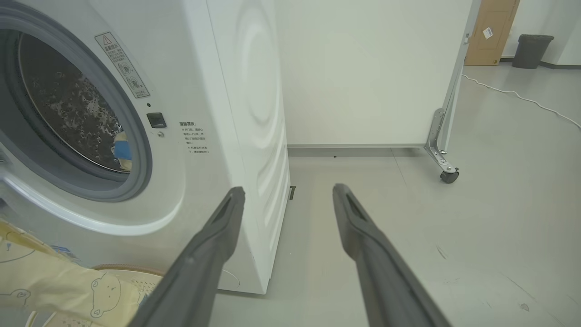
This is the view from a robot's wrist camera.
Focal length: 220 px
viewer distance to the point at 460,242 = 63.7 centimetres.
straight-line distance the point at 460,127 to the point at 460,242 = 82.2 centimetres.
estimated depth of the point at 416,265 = 59.1 centimetres.
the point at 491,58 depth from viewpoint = 199.7 centimetres.
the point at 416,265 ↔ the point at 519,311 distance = 22.6 centimetres.
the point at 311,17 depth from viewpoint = 72.7 centimetres.
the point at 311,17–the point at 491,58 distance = 227.4 centimetres.
